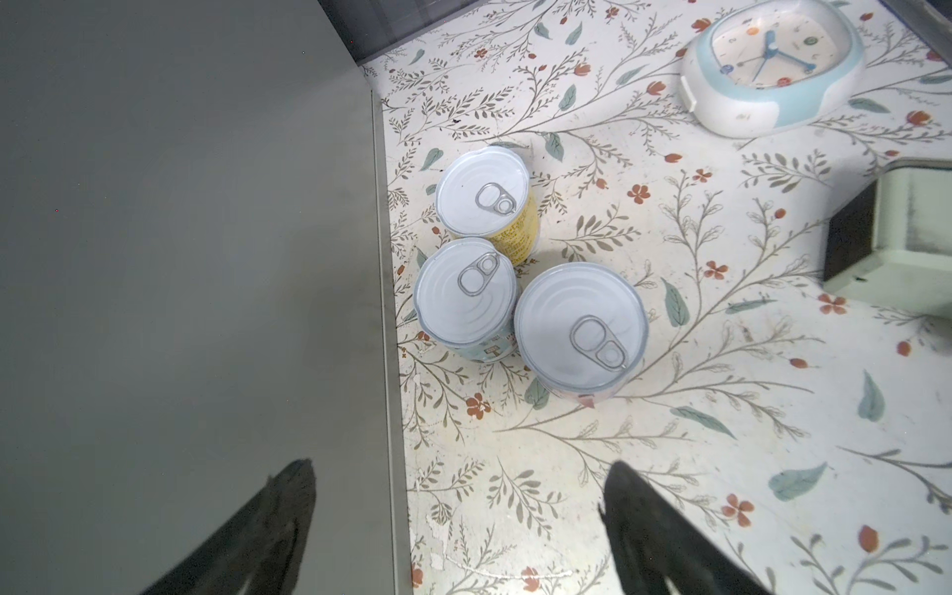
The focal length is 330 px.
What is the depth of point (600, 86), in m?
0.324
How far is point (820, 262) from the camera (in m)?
0.218
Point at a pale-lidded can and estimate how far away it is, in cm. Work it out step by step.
Location: (467, 288)
Edges: (413, 297), (516, 301)
Span in the image = √((516 − 413)² + (301 − 297)²) = 103 px
True span ≈ 7.4 cm
Distance = focal length × true span ÷ span in the image = 330 × 7.4 ÷ 103 = 23.7 cm
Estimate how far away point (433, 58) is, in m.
0.426
